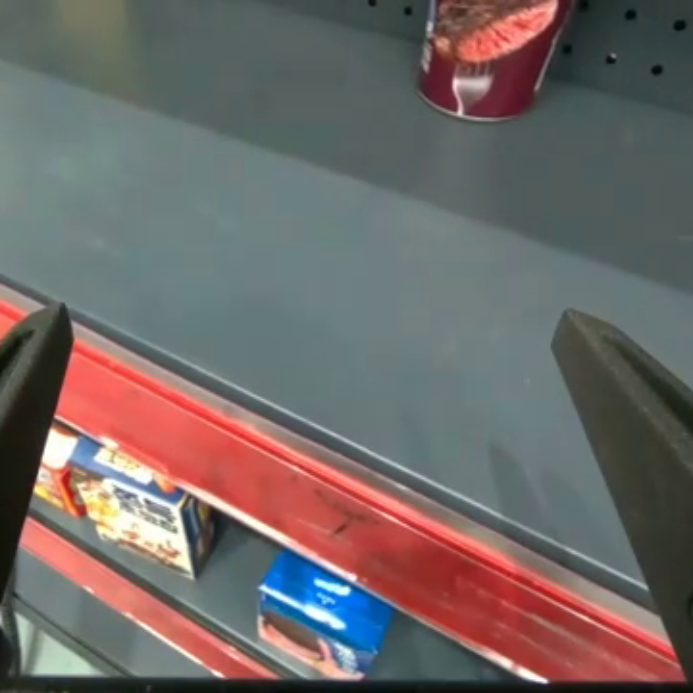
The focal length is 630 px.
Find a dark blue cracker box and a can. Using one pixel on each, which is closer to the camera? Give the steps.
Dark blue cracker box: at (324, 618), depth: about 46.9 cm
Can: at (491, 37), depth: about 34.3 cm
Depths: 34.3 < 46.9
Closer: can
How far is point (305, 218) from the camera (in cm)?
32.4
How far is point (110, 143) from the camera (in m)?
0.36
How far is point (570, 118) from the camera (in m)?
0.39
